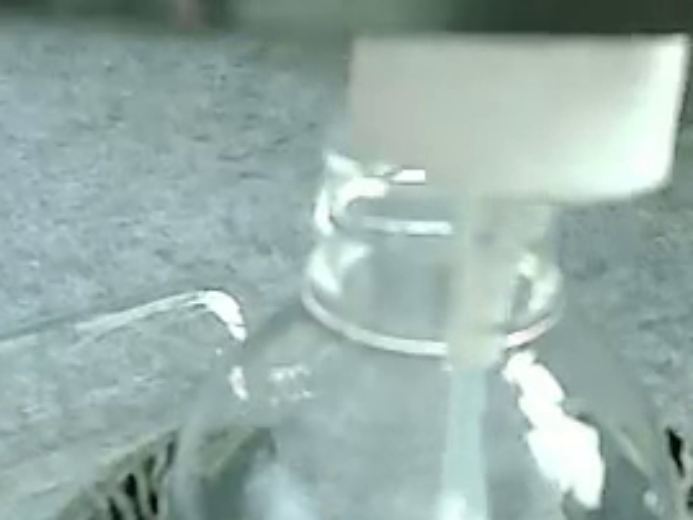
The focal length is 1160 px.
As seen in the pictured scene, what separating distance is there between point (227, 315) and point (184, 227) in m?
0.05

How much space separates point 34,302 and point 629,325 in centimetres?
16.6

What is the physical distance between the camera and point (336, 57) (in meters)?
0.44

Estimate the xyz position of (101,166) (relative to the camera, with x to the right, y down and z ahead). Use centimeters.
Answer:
(-8.0, -3.1, 39.1)

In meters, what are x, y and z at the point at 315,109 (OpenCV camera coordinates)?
(-0.011, -0.054, 0.415)

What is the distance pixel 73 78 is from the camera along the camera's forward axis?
439 millimetres

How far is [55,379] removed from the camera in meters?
0.31

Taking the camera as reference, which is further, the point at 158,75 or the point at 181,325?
the point at 158,75

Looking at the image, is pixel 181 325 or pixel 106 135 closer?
pixel 181 325

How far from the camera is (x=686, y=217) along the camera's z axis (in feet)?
1.16

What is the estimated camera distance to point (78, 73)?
0.44 meters

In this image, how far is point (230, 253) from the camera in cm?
34.9

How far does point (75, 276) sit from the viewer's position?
0.34 m

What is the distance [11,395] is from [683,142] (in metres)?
0.23

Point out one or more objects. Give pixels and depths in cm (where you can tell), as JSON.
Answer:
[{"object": "dip tube", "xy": [465, 441]}, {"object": "uncapped bottle", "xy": [42, 413], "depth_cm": 30.2}]

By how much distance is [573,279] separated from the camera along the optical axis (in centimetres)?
33.2
